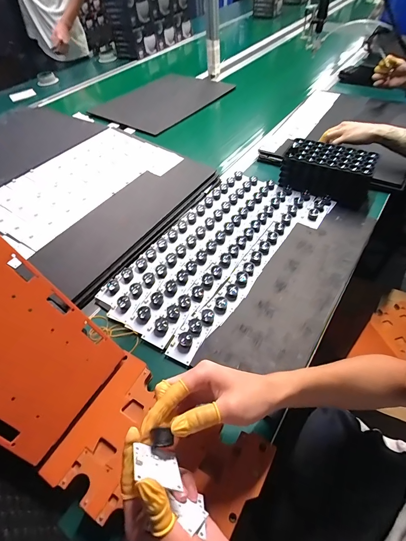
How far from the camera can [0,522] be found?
26.4cm

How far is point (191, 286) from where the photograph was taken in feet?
1.778

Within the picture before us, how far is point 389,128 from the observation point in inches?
25.28

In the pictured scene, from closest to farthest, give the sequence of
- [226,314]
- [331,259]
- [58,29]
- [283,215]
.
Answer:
[226,314]
[331,259]
[283,215]
[58,29]

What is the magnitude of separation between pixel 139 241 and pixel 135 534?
449 millimetres

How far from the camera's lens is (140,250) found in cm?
59.9

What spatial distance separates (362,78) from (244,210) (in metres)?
0.802

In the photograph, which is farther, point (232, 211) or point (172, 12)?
point (172, 12)

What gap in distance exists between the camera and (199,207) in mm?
672

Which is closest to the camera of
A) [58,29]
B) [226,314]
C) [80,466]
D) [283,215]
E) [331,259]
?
[80,466]

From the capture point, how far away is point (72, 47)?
1.444 metres

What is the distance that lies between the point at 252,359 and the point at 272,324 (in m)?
0.072

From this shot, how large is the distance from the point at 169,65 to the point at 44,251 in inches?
57.04

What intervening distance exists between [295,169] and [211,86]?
74.4cm

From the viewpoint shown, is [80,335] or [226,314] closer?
[80,335]

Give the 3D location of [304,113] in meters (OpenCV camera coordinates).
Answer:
(0.352, -0.541, 1.018)

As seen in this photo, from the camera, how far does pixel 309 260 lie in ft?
1.838

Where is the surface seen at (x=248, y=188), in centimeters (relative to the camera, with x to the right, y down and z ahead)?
(11.0, -19.7, 71.2)

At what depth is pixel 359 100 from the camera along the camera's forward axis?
2.846 ft

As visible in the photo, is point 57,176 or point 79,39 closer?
point 57,176

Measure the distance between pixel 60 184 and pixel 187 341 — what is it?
0.492 metres

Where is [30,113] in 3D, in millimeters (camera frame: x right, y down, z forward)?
(-574, -521, 980)

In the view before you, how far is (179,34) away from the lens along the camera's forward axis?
1538mm
